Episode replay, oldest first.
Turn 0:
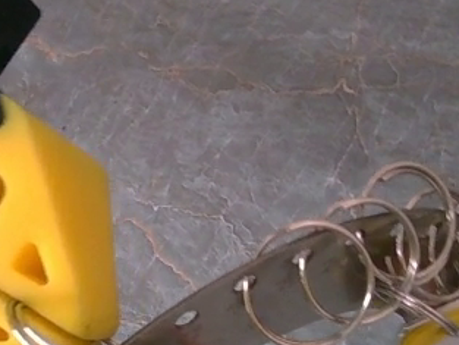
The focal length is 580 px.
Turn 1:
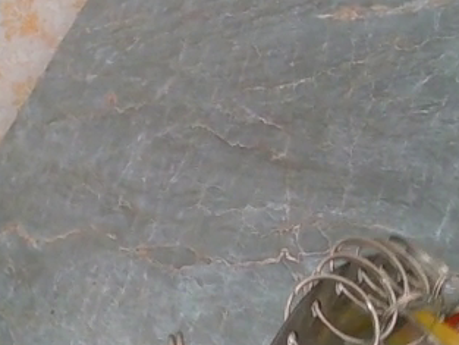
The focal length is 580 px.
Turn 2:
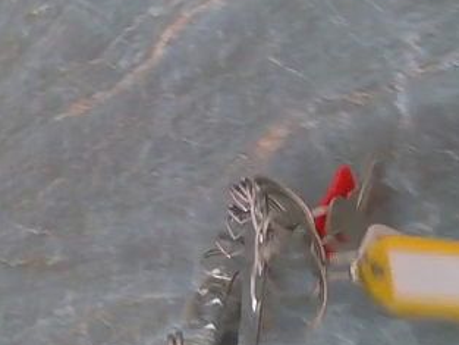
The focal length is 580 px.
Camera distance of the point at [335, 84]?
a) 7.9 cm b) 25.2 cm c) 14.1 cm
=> b)
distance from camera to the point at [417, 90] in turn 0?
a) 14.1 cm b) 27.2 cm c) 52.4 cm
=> b)
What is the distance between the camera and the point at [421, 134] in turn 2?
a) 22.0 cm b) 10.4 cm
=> a)
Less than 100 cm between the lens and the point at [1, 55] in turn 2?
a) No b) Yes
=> b)
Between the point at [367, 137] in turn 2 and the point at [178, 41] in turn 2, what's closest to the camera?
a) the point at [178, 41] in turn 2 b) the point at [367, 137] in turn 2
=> b)
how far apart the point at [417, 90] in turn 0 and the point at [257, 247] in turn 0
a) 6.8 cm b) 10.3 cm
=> b)
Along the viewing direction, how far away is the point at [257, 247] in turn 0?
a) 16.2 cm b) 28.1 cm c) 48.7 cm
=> b)
